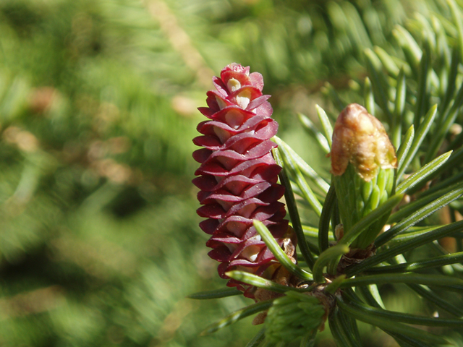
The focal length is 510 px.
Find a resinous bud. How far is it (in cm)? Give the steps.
Position in the image: (362, 168)
Edge pixels: (359, 105), (366, 246)
Size in pixels = sqrt((366 - 359)^2 + (246 - 105)^2) = 141 px
Real size: about 1.8 cm
Depth = focal length * real size / size in pixels = 510 * 1.8 / 141 = 6.5 cm
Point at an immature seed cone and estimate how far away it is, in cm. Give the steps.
Position in the image: (241, 176)
Edge pixels: (232, 65), (252, 297)
Size in pixels = sqrt((252 - 232)^2 + (297 - 65)^2) = 233 px
Real size: about 3.2 cm
Depth = focal length * real size / size in pixels = 510 * 3.2 / 233 = 7.0 cm
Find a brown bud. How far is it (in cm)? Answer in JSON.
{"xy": [360, 144], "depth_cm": 6.2}
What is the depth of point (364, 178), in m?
0.063
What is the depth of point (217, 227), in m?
0.070
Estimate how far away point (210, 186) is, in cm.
6.9
